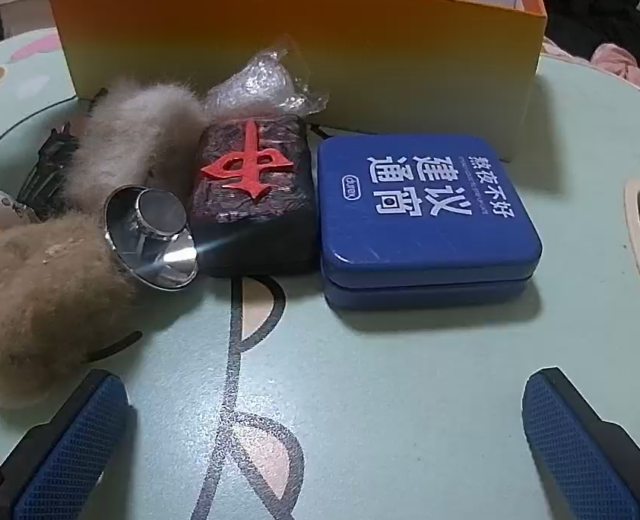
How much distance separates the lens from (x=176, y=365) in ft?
0.444

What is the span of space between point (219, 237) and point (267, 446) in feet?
0.207

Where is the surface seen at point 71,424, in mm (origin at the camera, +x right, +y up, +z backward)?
(-55, -36, -88)

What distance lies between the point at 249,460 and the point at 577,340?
0.352 ft

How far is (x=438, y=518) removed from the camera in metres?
0.104

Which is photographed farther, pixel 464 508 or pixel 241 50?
pixel 241 50

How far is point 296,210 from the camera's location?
14.0 centimetres

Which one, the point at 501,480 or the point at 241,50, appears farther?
the point at 241,50

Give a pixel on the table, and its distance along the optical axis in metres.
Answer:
[440,454], 0.116 metres

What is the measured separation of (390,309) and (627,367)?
0.083 m

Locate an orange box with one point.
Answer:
(401,46)

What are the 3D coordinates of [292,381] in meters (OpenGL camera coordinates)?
(-0.008, -0.035, -0.132)

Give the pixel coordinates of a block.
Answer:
[250, 195]

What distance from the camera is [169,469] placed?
115 millimetres

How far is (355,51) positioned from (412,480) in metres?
0.156

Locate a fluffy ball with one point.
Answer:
[136, 150]

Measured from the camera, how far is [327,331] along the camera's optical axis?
143 mm

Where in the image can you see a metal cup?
(155, 237)

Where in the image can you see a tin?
[421, 218]

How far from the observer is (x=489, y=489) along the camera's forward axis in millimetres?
107

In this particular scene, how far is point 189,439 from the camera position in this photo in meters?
0.120

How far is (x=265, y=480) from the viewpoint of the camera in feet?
0.370
